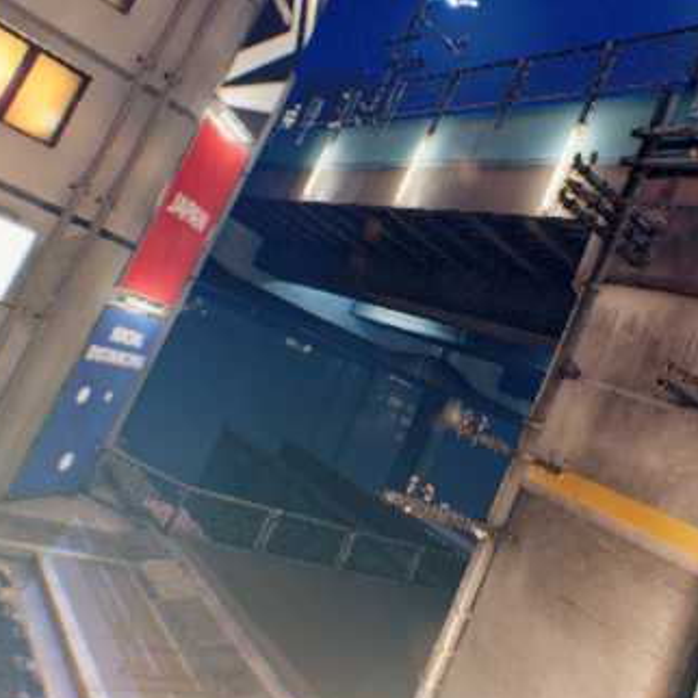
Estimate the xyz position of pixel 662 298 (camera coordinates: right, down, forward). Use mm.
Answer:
(4404, -719, 9126)

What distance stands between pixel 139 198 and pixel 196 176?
5.82ft

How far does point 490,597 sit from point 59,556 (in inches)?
326

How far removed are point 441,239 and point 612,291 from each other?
9.52m

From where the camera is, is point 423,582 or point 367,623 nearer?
point 367,623

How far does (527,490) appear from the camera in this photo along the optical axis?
9946 mm

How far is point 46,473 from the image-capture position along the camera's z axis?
1629cm

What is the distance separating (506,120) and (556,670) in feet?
36.2

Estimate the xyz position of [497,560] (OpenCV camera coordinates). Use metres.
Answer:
(2.19, 3.03, 9.97)

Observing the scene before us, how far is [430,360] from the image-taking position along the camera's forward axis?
39.2 m

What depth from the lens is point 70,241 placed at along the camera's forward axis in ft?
47.9

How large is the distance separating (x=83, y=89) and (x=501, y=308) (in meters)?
10.6

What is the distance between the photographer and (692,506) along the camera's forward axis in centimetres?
782

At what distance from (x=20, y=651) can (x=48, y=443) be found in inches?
227

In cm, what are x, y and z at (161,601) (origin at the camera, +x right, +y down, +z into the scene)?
(-323, 450, 1352)

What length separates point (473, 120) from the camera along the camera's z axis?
621 inches

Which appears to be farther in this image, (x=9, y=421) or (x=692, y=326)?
(x=9, y=421)

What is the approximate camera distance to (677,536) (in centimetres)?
784

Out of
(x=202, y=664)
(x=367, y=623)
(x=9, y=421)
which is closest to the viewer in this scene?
(x=202, y=664)

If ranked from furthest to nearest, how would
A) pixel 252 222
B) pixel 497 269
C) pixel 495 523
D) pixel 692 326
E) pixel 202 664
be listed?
pixel 252 222 → pixel 497 269 → pixel 202 664 → pixel 692 326 → pixel 495 523

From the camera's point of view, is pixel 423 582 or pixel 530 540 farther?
pixel 423 582

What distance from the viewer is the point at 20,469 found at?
15.5m

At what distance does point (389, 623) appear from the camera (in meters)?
16.7
